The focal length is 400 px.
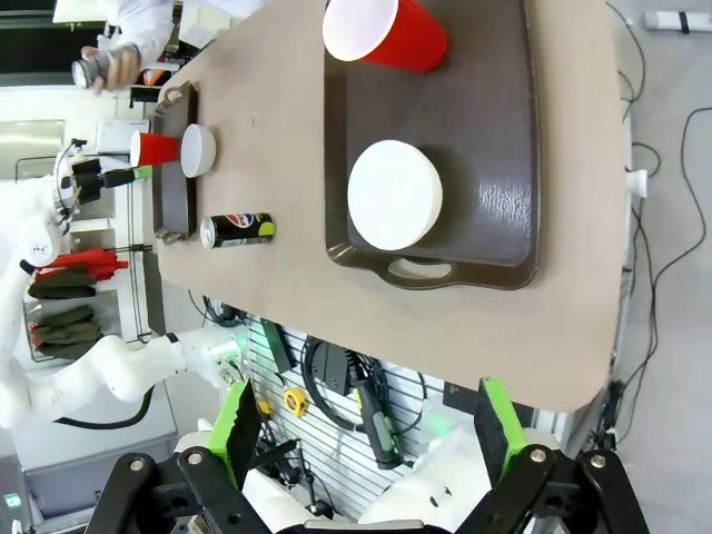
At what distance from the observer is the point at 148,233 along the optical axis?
428.5 centimetres

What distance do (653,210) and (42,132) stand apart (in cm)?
471.4

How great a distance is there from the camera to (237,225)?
1.999 feet

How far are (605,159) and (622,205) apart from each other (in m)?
0.04

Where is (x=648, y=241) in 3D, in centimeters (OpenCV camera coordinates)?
(86.1, -9.8, 97.3)

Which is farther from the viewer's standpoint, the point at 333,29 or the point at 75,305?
the point at 75,305

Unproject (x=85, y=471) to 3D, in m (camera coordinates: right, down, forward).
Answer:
(-3.041, 2.193, 3.401)

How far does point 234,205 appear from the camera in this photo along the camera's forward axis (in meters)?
0.76

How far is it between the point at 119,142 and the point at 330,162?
423.2cm

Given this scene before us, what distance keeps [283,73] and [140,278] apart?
14.629ft

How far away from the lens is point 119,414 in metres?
3.82

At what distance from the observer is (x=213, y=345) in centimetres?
104.7

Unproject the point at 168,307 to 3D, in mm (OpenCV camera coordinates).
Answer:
(-1747, 300, 3466)

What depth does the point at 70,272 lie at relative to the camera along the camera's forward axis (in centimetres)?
354.2

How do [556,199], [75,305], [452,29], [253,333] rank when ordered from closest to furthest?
1. [556,199]
2. [452,29]
3. [253,333]
4. [75,305]

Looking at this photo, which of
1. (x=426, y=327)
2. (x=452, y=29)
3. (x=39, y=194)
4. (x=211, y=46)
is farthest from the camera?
(x=211, y=46)

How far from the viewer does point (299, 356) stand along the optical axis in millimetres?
907

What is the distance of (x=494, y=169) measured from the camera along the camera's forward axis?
0.38 m

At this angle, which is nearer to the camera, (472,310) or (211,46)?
(472,310)

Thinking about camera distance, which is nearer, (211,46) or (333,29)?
(333,29)

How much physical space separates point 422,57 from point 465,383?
1.175 feet

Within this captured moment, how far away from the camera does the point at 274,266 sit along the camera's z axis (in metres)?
0.68

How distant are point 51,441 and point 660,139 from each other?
520.0 cm
